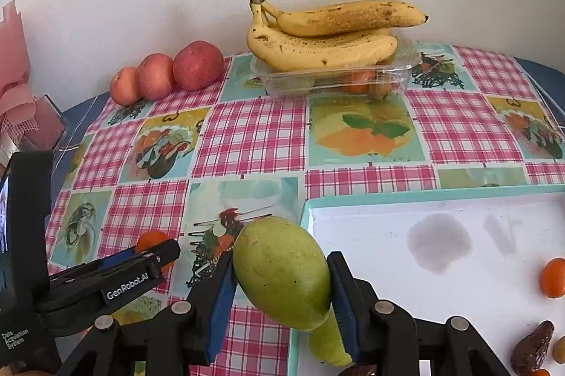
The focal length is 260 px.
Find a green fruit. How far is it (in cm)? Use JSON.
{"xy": [279, 263], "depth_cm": 9.7}
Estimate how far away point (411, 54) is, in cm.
23.0
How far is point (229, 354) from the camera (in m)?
0.18
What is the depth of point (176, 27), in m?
0.36
